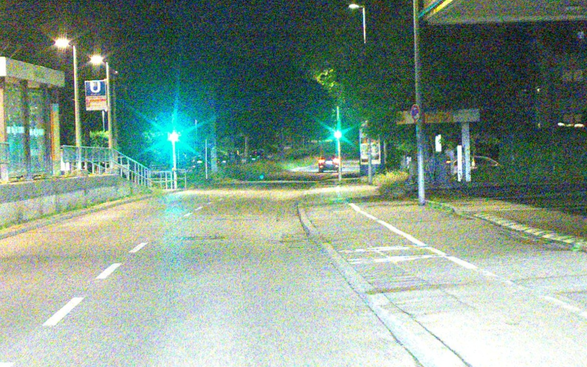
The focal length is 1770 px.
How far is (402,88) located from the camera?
6179 centimetres

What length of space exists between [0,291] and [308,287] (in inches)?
143

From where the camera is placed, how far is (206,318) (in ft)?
54.4

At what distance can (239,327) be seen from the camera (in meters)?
15.7

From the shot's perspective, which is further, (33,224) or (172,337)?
(33,224)

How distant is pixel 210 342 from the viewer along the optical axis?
14370 mm

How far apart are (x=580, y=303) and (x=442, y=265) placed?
684cm

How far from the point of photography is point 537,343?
12462mm

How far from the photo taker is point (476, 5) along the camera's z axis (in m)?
41.5

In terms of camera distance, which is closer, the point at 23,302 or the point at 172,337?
the point at 172,337

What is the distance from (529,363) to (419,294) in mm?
6348

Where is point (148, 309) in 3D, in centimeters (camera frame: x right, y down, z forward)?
(-147, 126, 1786)

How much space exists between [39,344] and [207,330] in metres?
1.70

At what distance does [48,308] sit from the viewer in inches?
717

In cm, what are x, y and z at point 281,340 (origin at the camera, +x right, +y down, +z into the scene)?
(-10, 128, 1455)

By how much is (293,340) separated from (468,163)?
55.6 meters

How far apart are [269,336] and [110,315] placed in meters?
2.87

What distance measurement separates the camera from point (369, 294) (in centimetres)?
1885

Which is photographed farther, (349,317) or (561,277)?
(561,277)

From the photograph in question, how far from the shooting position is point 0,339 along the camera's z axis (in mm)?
14971

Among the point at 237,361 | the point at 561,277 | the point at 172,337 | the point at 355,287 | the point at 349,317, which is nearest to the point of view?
the point at 237,361

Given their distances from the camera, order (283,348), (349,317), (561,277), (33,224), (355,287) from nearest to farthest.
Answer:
(283,348)
(349,317)
(561,277)
(355,287)
(33,224)

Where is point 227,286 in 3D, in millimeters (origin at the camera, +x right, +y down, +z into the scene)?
(-786, 1208, 20917)
